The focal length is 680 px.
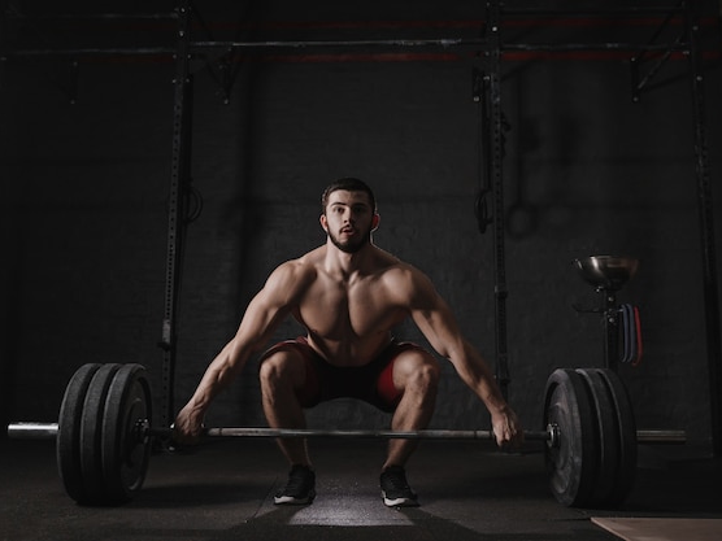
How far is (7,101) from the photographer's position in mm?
4337

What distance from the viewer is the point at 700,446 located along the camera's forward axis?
12.3ft

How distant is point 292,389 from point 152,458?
1.38 meters

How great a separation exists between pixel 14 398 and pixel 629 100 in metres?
4.28

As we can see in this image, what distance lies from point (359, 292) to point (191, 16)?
2558 mm

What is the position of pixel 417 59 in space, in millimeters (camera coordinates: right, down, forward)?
(369, -1385, 4463)

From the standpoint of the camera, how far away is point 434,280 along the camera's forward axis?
167 inches

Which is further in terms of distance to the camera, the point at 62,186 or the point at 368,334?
the point at 62,186

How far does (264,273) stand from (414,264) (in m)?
0.95

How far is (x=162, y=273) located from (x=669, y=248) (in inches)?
124

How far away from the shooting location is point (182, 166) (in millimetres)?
3578

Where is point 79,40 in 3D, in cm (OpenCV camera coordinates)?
(-188, -154, 453)

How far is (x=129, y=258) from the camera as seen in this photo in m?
4.29

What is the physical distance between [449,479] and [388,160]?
7.48 ft

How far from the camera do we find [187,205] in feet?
12.0

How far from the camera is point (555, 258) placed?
4.26 metres

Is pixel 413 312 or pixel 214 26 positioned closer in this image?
pixel 413 312

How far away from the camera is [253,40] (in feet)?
14.8

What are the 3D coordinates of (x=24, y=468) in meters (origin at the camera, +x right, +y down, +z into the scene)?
(-1.42, 0.84, 2.84)

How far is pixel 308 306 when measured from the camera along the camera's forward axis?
2.22 meters

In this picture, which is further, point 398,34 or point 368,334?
point 398,34
